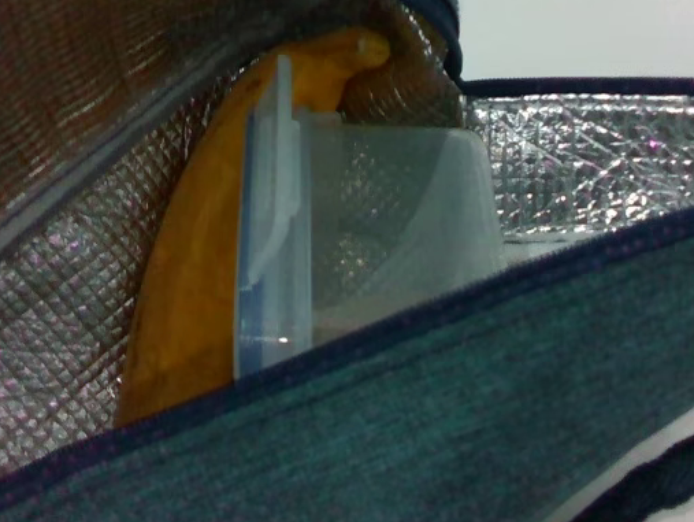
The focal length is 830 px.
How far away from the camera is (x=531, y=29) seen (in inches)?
16.38

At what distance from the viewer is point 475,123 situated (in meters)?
0.237

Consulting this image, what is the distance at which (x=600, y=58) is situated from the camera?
393 mm

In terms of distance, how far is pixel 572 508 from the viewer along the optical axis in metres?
0.285

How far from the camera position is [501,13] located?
0.428 metres

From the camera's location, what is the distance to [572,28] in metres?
0.409

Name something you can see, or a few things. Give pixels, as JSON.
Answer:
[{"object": "banana", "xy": [203, 274]}]

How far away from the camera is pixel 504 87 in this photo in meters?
0.237
